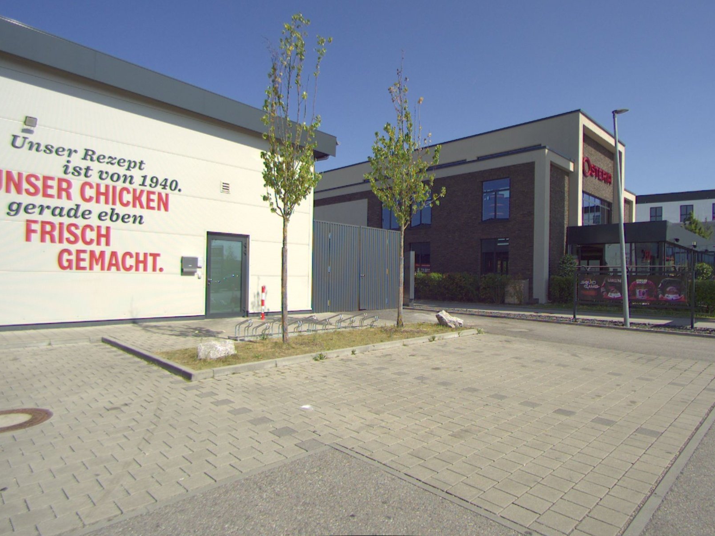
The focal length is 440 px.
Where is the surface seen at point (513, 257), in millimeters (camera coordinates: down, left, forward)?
(-460, -7593, 21059)

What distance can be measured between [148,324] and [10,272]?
279cm

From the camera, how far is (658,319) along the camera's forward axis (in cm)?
1348

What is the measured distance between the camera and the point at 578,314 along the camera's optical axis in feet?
47.1

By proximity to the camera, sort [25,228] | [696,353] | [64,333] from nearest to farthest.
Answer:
[696,353] → [64,333] → [25,228]

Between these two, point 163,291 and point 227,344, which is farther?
point 163,291

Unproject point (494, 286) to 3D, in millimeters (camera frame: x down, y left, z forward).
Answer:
(856, -6556, 20708)

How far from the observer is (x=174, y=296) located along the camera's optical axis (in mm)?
11653

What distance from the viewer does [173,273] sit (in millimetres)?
11689

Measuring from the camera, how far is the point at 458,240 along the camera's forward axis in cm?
2330

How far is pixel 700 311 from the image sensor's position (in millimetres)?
14928

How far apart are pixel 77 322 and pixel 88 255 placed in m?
1.48

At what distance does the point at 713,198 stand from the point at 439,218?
218 ft

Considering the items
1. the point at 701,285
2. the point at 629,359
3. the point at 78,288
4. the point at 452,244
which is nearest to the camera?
the point at 629,359

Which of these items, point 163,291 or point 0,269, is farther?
point 163,291

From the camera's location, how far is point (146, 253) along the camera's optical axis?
11.2 meters

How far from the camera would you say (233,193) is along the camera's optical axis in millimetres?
12851

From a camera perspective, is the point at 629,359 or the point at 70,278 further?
the point at 70,278

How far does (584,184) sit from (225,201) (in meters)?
20.8

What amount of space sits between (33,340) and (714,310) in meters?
19.8

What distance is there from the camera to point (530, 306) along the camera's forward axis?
58.5 feet

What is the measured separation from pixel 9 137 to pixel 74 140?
115 centimetres

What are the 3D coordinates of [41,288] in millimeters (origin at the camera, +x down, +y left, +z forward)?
(427, 6787, 9731)
